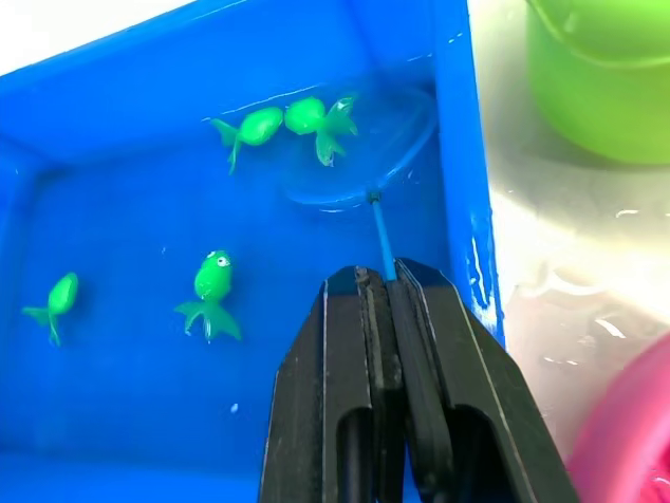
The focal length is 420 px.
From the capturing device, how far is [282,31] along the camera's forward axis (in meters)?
0.17

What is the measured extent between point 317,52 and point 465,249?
4.99 inches

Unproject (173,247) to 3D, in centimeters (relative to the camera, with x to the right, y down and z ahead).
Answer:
(-8.0, -0.2, 20.5)

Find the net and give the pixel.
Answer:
(364, 156)

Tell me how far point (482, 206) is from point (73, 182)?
0.24 meters

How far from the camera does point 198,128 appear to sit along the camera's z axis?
8.40 inches

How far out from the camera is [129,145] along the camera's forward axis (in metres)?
0.23

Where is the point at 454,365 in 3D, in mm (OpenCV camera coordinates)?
(17, 17, 60)

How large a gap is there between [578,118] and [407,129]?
63 millimetres

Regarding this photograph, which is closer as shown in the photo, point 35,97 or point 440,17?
point 440,17

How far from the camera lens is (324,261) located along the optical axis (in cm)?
17.3

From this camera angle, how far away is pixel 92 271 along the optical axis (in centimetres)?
22.0

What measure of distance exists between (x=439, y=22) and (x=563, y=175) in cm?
8.4

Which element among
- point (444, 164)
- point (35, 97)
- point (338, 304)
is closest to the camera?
point (338, 304)

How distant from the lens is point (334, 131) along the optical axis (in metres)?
0.18

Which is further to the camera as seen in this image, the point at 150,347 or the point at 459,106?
the point at 150,347

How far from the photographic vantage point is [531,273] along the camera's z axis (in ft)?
0.53

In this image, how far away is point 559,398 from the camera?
0.477 feet
